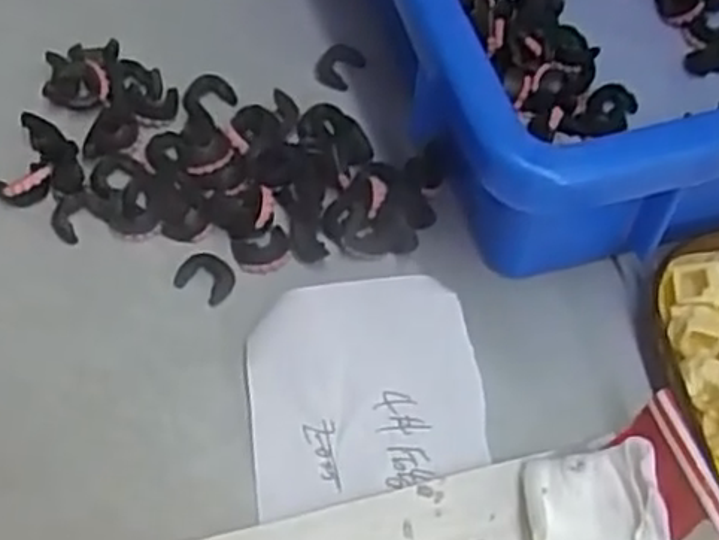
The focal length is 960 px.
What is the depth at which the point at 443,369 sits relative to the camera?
250 millimetres

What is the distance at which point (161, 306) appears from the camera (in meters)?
0.267

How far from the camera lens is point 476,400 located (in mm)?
250

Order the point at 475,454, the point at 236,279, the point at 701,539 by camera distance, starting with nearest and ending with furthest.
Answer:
the point at 701,539 < the point at 475,454 < the point at 236,279

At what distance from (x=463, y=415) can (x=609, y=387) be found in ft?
0.133

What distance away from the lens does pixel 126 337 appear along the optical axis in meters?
0.261

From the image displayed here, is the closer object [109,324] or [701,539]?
[701,539]

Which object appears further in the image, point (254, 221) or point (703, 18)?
point (703, 18)

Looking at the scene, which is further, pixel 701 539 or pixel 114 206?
pixel 114 206

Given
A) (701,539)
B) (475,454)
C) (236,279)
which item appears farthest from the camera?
(236,279)

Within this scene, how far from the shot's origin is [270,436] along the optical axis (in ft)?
0.797

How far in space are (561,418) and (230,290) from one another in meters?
0.097

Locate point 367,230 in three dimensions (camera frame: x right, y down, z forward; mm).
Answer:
(2, -11, 278)

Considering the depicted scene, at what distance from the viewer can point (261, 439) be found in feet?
0.796

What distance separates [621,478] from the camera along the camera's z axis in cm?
23.3

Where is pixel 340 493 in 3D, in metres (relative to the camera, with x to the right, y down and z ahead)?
(-0.005, 0.056, 0.239)

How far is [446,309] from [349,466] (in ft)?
0.160

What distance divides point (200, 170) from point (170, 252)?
0.086 ft

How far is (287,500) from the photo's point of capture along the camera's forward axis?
23.6 cm

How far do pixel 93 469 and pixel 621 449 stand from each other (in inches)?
5.17

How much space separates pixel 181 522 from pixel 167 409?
0.031 metres

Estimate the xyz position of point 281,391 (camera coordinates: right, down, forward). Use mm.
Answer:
(-20, 32, 248)

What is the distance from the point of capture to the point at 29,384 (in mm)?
253
